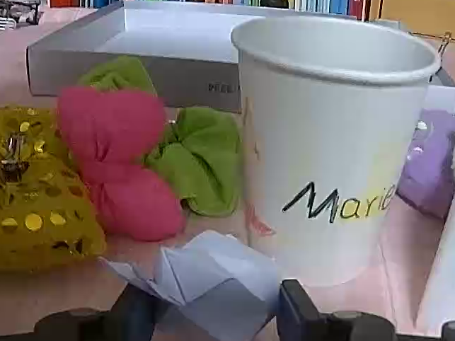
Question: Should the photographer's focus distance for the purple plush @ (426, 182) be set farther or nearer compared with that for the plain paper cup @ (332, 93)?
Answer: Farther.

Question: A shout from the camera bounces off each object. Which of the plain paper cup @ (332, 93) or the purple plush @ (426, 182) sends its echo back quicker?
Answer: The plain paper cup.

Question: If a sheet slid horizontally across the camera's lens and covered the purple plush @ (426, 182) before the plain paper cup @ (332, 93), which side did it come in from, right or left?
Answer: Right.

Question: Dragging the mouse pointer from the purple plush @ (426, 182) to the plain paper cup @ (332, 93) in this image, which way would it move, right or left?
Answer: Left.

